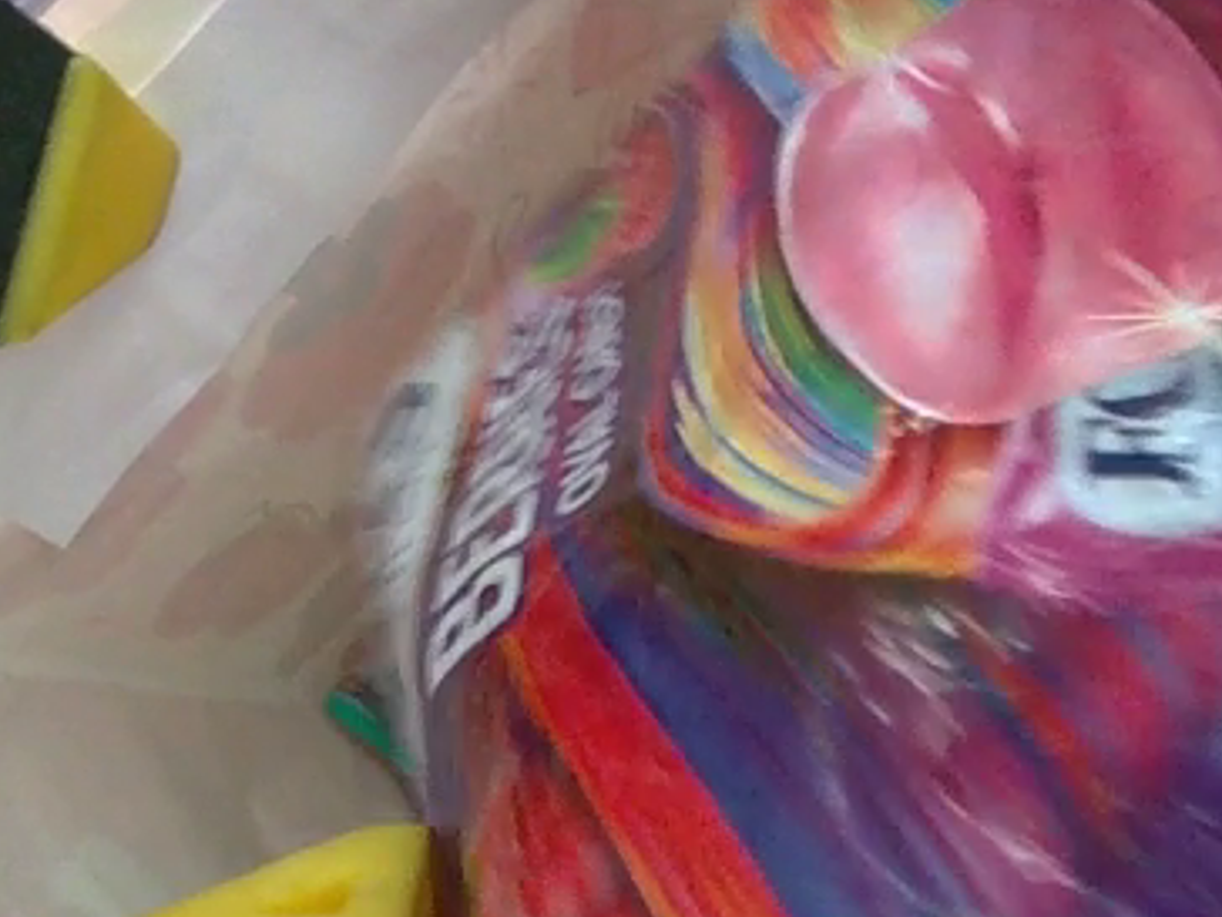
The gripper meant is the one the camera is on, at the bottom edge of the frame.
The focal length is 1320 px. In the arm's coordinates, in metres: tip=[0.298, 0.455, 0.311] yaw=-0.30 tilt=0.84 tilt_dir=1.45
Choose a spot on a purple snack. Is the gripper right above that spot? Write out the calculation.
Purple snack: pixel (1028, 434)
Going straight down, the gripper lands at: (529, 898)
Gap right in the picture: about 0.033 m
Gap up in the picture: about 0.024 m
Picture right, in the arm's axes = (cos(yaw), sin(yaw)) = (cos(-0.30), sin(-0.30)) = (0.955, -0.296)
Picture up, in the arm's axes = (-sin(yaw), cos(yaw)) = (0.296, 0.955)
Move = gap right * picture right + gap up * picture up = 0.033 * (0.955, -0.296) + 0.024 * (0.296, 0.955) = (0.039, 0.013) m
Target = tip + move = (0.298, 0.455) + (0.039, 0.013) = (0.337, 0.468) m
Length of the move = sqrt(0.039^2 + 0.013^2) = 0.041 m
Lined up (within 0.02 m)? 0.041 >= 0.02, so no
